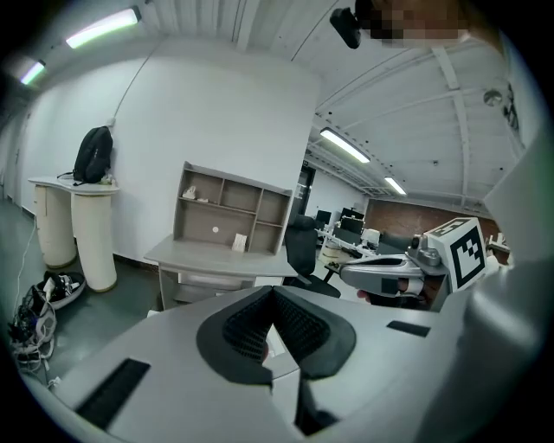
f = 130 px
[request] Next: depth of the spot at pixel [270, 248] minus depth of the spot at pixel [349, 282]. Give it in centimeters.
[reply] 111.0 cm
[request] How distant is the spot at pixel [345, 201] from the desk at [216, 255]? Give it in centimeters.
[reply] 525.2 cm
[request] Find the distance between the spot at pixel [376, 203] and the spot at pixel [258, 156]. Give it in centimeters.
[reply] 590.1 cm
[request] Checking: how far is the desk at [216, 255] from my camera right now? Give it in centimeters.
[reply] 87.0 cm
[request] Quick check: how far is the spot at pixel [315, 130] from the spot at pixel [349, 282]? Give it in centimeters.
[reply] 299.0 cm
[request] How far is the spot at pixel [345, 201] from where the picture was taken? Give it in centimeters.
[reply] 482.3 cm
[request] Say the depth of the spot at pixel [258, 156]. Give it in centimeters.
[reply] 105.7 cm
